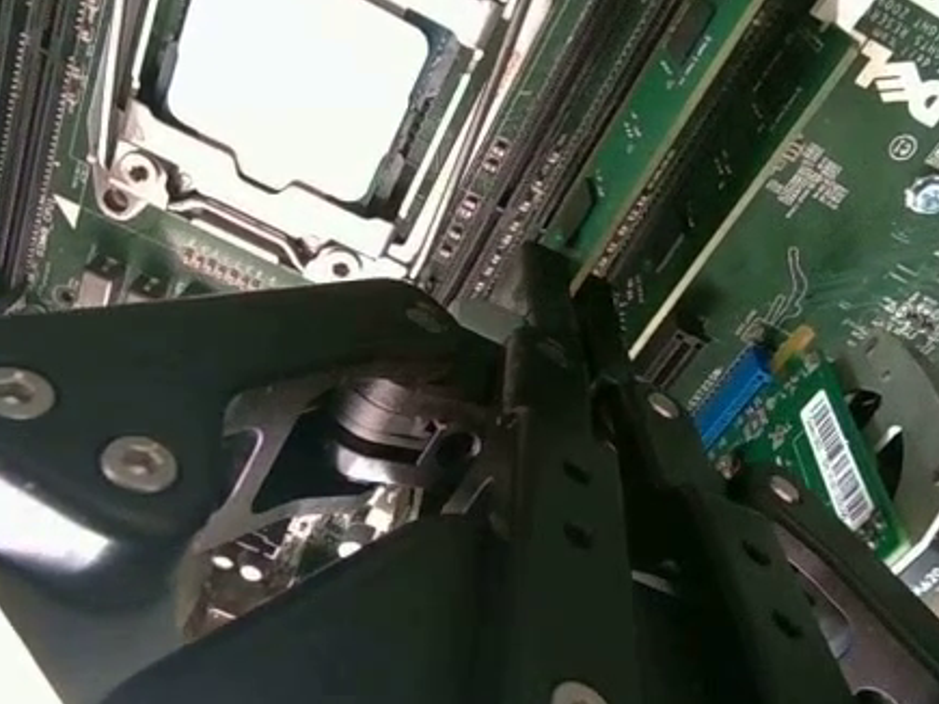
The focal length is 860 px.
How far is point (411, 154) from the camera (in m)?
0.171
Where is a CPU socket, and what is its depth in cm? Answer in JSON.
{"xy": [329, 20], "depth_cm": 15.6}
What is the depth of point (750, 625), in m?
0.083
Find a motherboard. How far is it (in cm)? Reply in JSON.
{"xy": [663, 74], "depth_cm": 15.7}
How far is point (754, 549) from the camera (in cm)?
9.7
